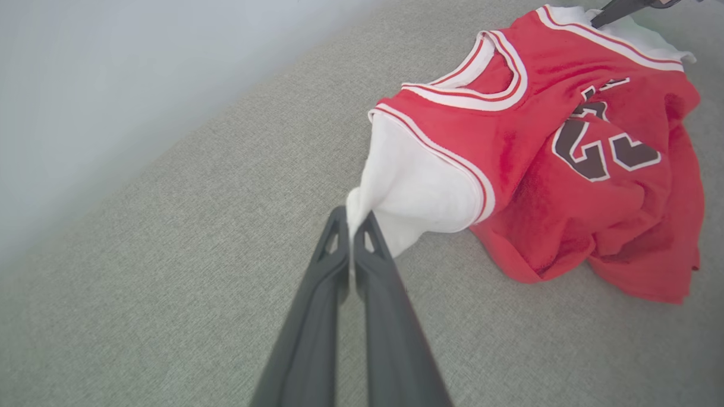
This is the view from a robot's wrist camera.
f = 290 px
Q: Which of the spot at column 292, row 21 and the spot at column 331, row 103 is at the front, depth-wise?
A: The spot at column 331, row 103
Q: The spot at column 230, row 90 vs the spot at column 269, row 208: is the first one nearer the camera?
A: No
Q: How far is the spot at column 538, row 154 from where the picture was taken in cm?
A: 20.9 centimetres
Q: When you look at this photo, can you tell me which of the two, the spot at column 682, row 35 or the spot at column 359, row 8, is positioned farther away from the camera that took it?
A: The spot at column 359, row 8
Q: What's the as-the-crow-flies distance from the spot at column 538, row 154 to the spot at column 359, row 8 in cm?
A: 49.7 centimetres
